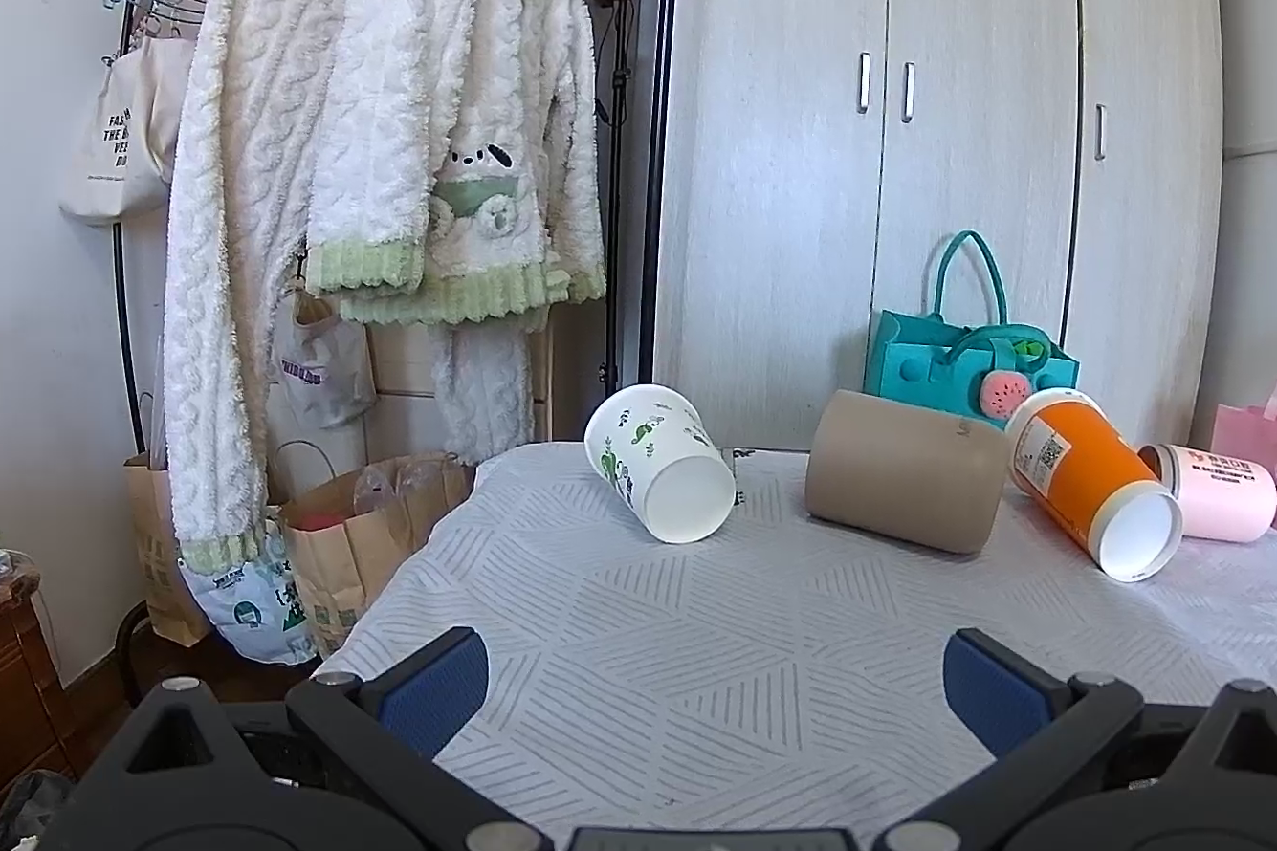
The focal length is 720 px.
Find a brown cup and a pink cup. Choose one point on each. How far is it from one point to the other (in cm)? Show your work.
Brown cup: pixel (898, 470), depth ≈ 36.0 cm
Pink cup: pixel (1227, 501), depth ≈ 38.6 cm
Difference in the image plane ≈ 25.2 cm
Depth difference = 38.6 − 36.0 = 2.6 cm
Straight-line distance = √(difference in the image plane² + depth difference²) = √(25.2² + 2.6²) = 25.3 cm
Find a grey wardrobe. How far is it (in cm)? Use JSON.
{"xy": [903, 60], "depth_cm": 92.6}
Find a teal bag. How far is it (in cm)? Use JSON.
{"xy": [925, 362], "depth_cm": 88.4}
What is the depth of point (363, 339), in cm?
111.6
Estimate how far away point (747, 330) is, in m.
1.05
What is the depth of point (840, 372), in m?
1.08
